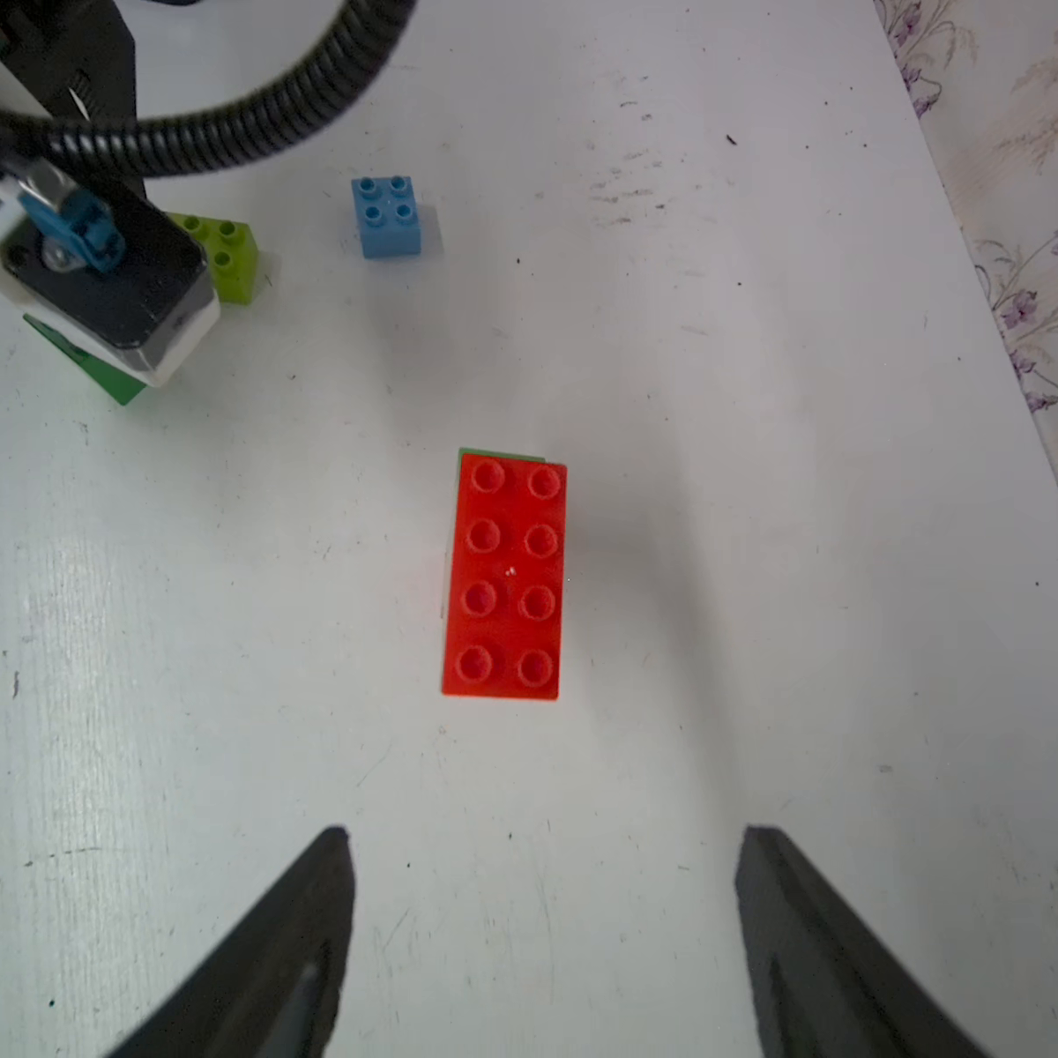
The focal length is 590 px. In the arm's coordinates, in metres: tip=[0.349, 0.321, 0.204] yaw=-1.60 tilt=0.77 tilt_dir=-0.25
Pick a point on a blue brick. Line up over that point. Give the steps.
Blue brick: at (384, 196)
Going straight down, the gripper lands at: (453, 764)
Offset right in the image: about -0.054 m
Offset up in the image: about 0.269 m
Image right, in the arm's axes = (cos(yaw), sin(yaw)) = (cos(-1.60), sin(-1.60)) = (-0.029, -1.000)
Image up, in the arm's axes = (-sin(yaw), cos(yaw)) = (1.000, -0.029)
Move = offset right * image right + offset up * image up = -0.054 * (-0.029, -1.000) + 0.269 * (1.000, -0.029) = (0.271, 0.046) m
Target = tip + move = (0.349, 0.321) + (0.271, 0.046) = (0.620, 0.367) m
Length of the move = sqrt(0.271^2 + 0.046^2) = 0.275 m
Lined up before the move (within 0.02 m)? 0.275 >= 0.02, so no
